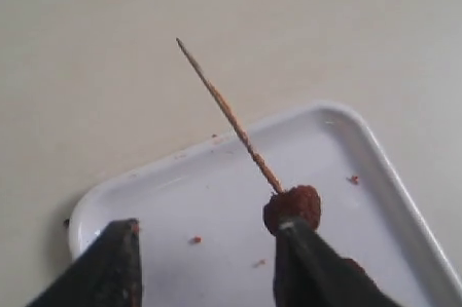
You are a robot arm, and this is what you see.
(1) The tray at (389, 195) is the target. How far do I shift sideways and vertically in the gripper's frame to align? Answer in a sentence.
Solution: To line the gripper up with the tray at (389, 195) in its own frame, it should move 11.6 cm to the right and 8.4 cm down.
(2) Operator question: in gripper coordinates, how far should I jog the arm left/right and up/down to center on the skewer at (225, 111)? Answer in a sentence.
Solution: Move 1.4 cm to the right and 3.8 cm down.
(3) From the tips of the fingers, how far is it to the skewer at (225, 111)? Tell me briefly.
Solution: Roughly 21.4 cm.
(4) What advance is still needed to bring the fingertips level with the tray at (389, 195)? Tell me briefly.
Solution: 18.1 cm more.
